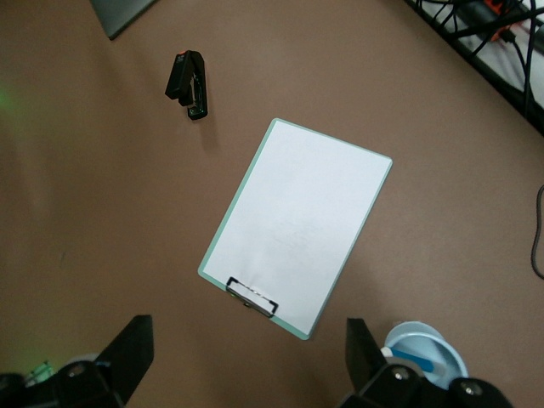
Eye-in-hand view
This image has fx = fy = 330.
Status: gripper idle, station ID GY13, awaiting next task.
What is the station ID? The station ID is GY13.
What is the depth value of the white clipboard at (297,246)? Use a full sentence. In this image, the depth of the white clipboard at (297,246) is roughly 52.7 centimeters.
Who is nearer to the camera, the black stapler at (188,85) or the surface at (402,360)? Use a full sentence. For the black stapler at (188,85) versus the surface at (402,360), closer to the camera is the surface at (402,360).
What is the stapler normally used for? It is used to fasten sheets of paper together.
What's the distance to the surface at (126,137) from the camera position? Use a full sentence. The surface at (126,137) lies at roughly 70.0 centimeters from the camera.
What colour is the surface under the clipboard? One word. Brown
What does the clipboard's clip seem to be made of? The clip seems to be made of metal.
